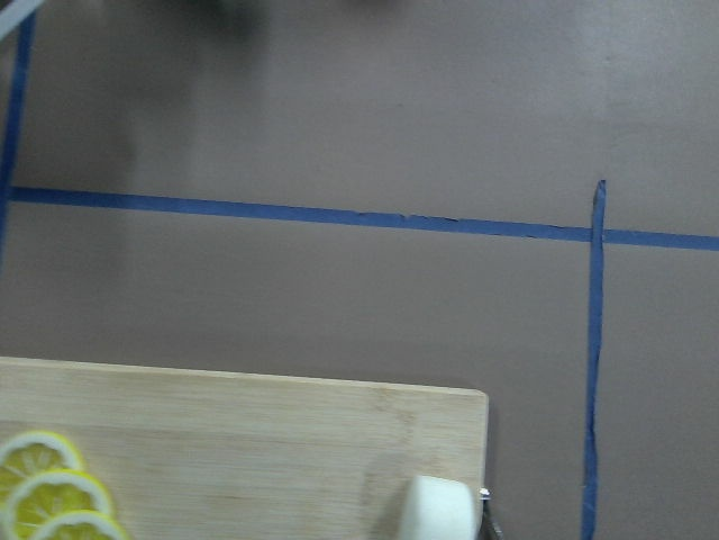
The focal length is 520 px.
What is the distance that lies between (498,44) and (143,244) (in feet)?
0.92

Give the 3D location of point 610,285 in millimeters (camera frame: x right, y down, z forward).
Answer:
(172, 8, 359)

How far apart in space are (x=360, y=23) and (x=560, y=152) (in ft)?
0.55

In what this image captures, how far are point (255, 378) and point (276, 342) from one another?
2.9 centimetres

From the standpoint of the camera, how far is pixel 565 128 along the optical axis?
1.205 feet

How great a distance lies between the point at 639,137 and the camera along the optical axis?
1.212 ft

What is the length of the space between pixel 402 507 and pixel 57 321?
24.8 cm

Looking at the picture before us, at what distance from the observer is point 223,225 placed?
348mm

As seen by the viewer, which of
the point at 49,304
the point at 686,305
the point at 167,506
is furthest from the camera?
the point at 686,305

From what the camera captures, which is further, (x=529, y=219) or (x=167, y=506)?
(x=529, y=219)

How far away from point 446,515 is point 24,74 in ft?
1.27

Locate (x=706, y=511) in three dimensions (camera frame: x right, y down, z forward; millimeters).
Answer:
(232, 159, 347)

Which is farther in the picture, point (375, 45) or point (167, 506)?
point (375, 45)

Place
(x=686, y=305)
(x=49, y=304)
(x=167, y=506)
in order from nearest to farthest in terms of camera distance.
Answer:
(x=167, y=506)
(x=49, y=304)
(x=686, y=305)

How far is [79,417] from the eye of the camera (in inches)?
12.46

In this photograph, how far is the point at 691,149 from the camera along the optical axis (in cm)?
37.1

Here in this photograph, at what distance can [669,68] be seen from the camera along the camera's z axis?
376 mm

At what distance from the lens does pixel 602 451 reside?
1.140ft

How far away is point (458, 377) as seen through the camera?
34.7 centimetres

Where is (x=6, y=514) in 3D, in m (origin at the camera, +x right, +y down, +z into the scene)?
(-0.205, 0.140, 0.300)

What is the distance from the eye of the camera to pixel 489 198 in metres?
0.36

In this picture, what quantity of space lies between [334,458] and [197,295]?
13.6 centimetres

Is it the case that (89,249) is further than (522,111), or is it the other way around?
(522,111)
